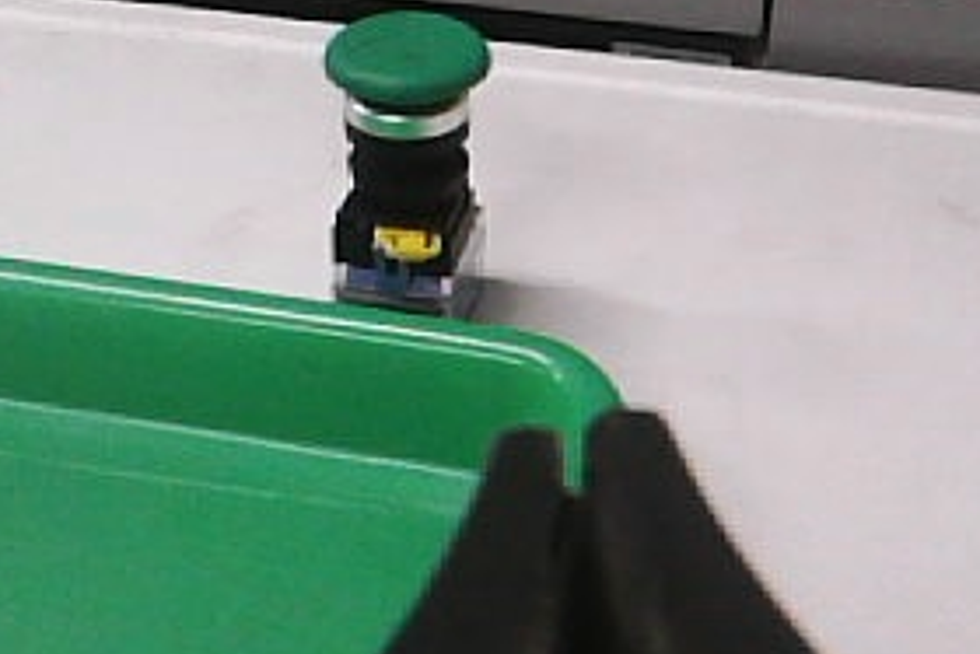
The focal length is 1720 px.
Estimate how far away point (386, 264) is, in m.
0.398
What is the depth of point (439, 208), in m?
0.401
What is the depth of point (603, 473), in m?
0.102
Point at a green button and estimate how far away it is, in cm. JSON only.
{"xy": [400, 61], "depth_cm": 39.1}
